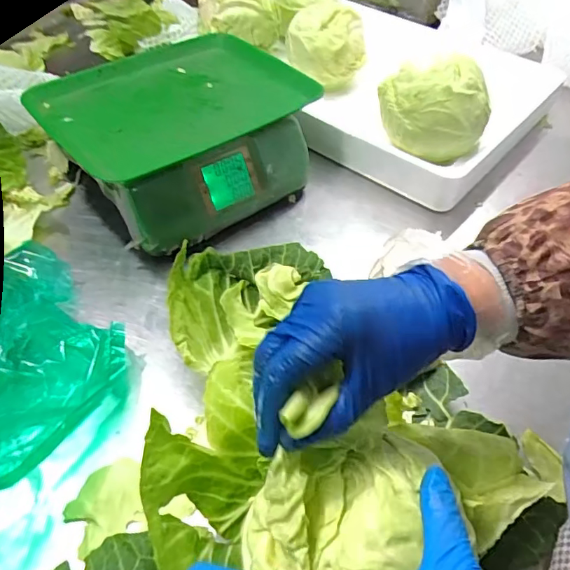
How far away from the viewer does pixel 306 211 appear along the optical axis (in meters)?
0.62

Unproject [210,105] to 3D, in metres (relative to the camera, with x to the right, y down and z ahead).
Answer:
(-0.083, -0.201, 0.562)

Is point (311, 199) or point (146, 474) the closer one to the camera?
point (146, 474)

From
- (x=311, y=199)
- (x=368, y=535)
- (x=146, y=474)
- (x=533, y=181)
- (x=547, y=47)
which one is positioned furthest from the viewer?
(x=547, y=47)

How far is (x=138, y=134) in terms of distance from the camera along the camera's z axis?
51.7 cm

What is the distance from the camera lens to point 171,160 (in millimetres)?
502

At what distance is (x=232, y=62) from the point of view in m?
0.60

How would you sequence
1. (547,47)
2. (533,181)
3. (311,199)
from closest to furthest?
(311,199) → (533,181) → (547,47)

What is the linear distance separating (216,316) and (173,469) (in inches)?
7.35

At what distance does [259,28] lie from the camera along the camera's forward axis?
0.71m

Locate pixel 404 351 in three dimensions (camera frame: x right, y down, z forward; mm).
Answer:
(63, 35, 266)

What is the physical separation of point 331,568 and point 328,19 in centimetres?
65.6

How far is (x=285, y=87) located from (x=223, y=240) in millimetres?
205

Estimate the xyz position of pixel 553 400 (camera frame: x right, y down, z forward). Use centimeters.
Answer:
(24.0, 10.4, 45.1)

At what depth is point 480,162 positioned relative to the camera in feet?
2.04

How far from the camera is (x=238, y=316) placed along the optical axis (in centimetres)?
49.3

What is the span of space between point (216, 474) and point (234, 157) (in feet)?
1.14

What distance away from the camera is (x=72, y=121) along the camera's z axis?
520 millimetres

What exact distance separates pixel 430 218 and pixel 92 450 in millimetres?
461

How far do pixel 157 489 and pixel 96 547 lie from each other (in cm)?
9.8

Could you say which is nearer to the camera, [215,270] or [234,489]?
[234,489]

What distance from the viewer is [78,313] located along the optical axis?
49.4cm

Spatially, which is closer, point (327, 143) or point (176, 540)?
point (176, 540)
